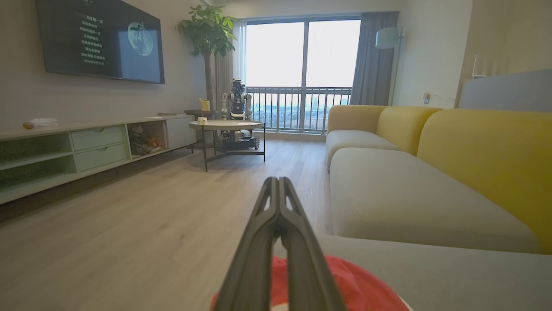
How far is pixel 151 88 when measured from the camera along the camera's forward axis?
222.2cm

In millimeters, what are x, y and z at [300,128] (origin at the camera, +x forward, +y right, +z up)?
(3426, 425, 323)

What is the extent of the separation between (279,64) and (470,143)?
9.511 feet

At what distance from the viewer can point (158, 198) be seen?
4.695 ft

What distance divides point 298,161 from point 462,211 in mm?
1635

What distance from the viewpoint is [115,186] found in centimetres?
161.3

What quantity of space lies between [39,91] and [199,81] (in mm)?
1862

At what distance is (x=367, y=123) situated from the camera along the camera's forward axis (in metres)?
2.335

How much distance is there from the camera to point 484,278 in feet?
1.166

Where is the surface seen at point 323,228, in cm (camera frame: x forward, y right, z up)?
(113.4, 26.3, -43.3)

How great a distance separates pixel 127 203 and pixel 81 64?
1086mm

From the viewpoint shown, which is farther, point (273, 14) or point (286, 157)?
point (273, 14)

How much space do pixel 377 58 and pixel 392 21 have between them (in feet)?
1.689

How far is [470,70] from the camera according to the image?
1.403m

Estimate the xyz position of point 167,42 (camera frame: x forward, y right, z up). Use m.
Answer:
(2.397, -1.227, 1.215)

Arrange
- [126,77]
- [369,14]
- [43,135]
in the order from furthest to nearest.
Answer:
[369,14] → [126,77] → [43,135]

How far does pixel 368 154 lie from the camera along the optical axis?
131.2cm

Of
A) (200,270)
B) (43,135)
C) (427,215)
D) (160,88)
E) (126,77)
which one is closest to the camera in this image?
(427,215)

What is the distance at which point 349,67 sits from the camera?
3122mm

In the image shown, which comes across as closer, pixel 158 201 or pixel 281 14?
pixel 158 201

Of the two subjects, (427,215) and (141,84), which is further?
(141,84)

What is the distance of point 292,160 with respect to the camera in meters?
2.316

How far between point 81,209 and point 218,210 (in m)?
0.865
